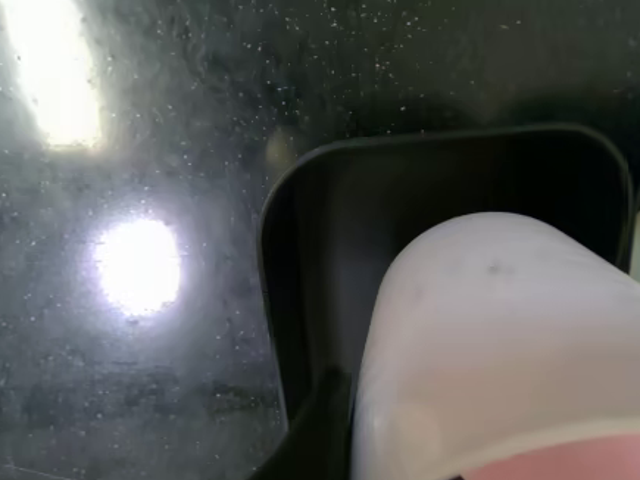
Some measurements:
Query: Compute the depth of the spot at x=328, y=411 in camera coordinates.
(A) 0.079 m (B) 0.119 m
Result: (A)
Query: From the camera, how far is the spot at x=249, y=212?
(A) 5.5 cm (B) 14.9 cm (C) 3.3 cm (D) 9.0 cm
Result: (B)
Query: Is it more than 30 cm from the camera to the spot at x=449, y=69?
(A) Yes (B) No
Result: (B)
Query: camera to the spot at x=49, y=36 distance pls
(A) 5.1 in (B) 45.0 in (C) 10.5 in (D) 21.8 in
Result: (A)
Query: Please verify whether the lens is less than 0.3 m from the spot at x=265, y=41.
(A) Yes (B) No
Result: (A)
